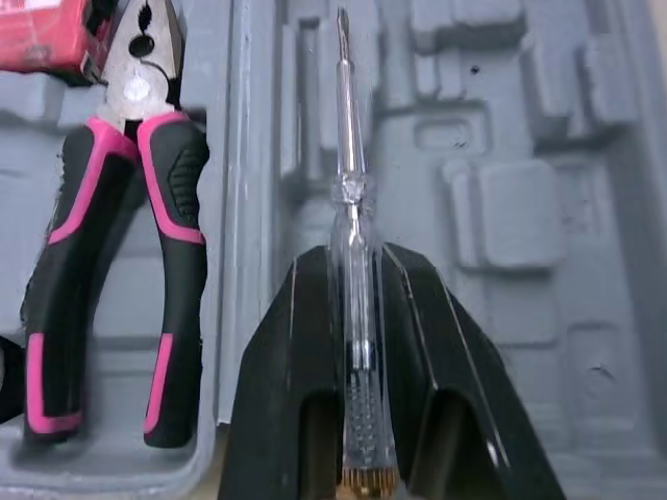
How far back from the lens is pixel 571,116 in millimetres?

around 122 mm

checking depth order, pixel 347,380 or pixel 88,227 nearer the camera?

pixel 347,380

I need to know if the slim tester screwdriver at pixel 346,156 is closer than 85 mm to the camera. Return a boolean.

false

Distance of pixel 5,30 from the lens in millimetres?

around 142 mm

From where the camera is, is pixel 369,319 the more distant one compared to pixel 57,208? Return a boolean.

false

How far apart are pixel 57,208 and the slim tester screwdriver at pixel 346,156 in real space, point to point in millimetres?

around 94 mm

